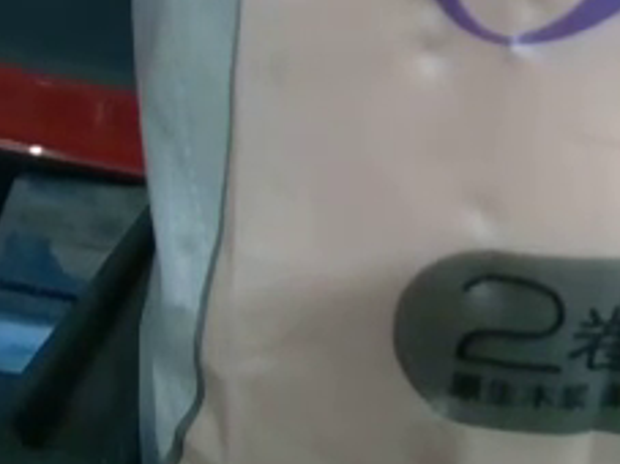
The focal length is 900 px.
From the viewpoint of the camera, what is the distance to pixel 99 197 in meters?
0.811

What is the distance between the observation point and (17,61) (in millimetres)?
386

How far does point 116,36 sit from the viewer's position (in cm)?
41.4

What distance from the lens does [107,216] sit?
812mm
